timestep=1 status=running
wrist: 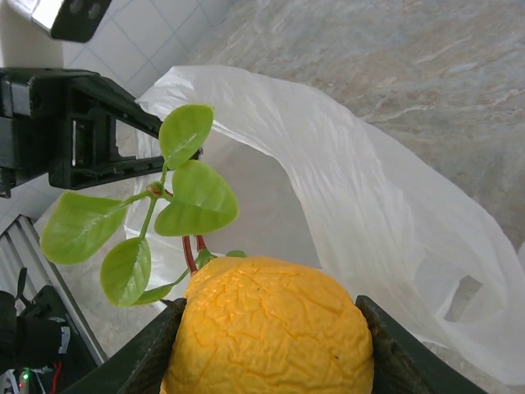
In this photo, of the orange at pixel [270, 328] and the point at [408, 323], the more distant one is the point at [408, 323].
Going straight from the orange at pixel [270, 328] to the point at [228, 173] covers 42 cm.
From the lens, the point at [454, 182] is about 35 cm away.
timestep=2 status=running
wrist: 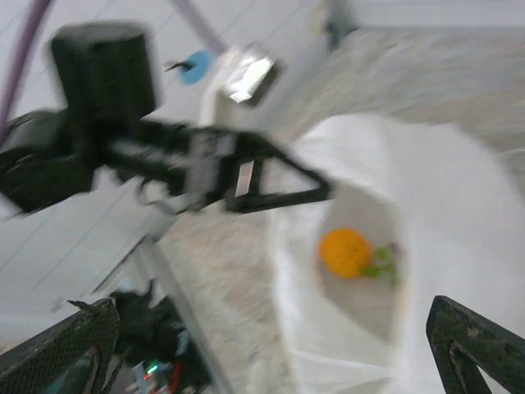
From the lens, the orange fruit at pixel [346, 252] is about 41 cm away.
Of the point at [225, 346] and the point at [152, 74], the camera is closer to the point at [152, 74].
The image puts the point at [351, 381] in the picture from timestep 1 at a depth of 7 cm.
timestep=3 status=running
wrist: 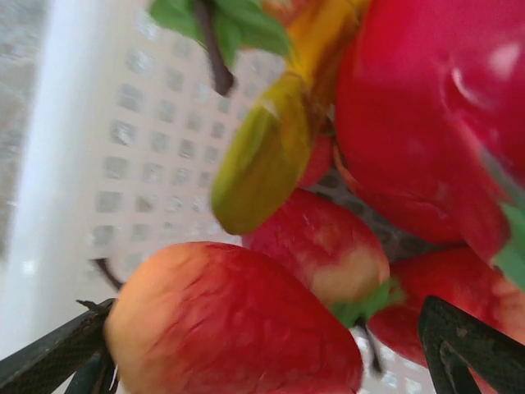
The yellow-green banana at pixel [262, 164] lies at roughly 8 cm from the camera.
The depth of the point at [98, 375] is 8 cm.
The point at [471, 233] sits 6 cm from the camera.
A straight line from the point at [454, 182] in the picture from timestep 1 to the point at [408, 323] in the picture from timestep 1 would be 22 cm long.
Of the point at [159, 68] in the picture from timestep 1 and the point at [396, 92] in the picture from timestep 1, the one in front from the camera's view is the point at [396, 92] in the picture from timestep 1.
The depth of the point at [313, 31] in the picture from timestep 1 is 56 cm.
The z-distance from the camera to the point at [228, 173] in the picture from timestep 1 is 48 cm.
